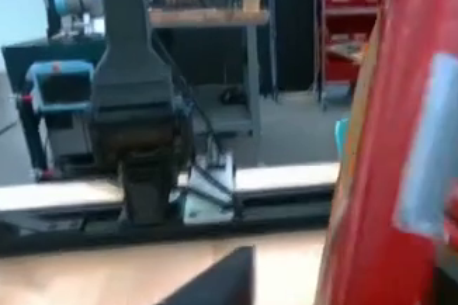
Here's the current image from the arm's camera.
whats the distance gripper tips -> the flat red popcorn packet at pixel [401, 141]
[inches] 1.8
